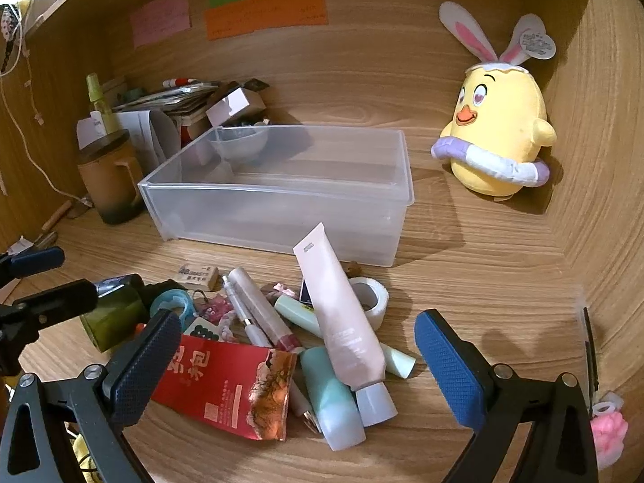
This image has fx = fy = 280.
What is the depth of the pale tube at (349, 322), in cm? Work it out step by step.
Actual size ≈ 3.0 cm
Endpoints: (322, 334), (365, 316)
Size in the image = √((365 - 322)² + (334 - 316)²) = 47 px
Distance from the camera = focal length × actual size / size in the image = 280 × 3.0 / 47 = 17.9 cm
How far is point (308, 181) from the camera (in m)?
0.365
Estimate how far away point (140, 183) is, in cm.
25.1
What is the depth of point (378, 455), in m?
0.121
